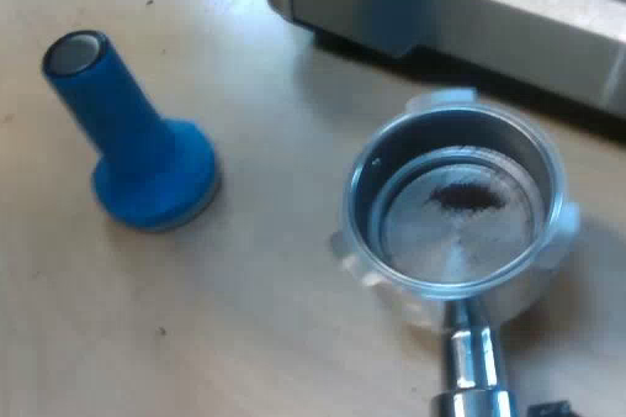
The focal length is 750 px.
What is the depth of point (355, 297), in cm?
26.4
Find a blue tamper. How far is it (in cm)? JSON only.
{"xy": [157, 170], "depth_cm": 27.4}
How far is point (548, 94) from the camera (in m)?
0.261
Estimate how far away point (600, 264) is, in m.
0.251
